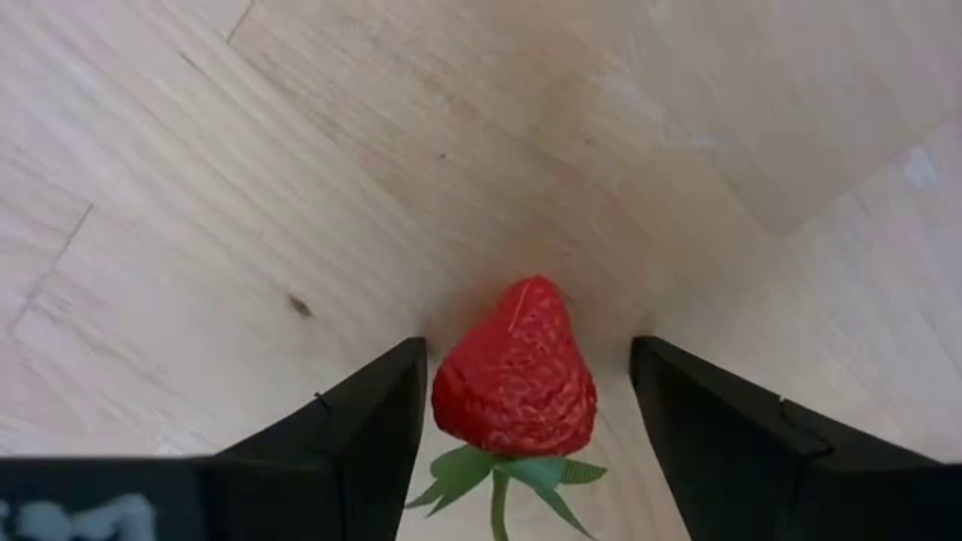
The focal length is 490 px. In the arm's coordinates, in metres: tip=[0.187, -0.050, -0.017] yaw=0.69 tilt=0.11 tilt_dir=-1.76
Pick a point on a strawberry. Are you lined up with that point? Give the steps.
Strawberry: pixel (516, 373)
Spot straight below the gripper: (530, 356)
Gap right in the picture ≈ -0.002 m
Gap up in the picture ≈ 0.011 m, ignoring height (the point only appears below the landing spot because of the viewpoint)
Picture right, in the arm's axes = (cos(yaw), sin(yaw)) = (cos(0.69), sin(0.69)) = (0.771, 0.637)
Picture up, in the arm's axes = (-sin(yaw), cos(yaw)) = (-0.637, 0.771)
Move = gap right · picture right + gap up · picture up = -0.002 · (0.771, 0.637) + 0.011 · (-0.637, 0.771) = (-0.009, 0.007) m
New position = tip + move = (0.187, -0.050) + (-0.009, 0.007) = (0.178, -0.043) m
Distance to move = √((-0.009)² + 0.007²) = 0.011 m
Lined up (within 0.02 m)? 0.011 < 0.02, so yes
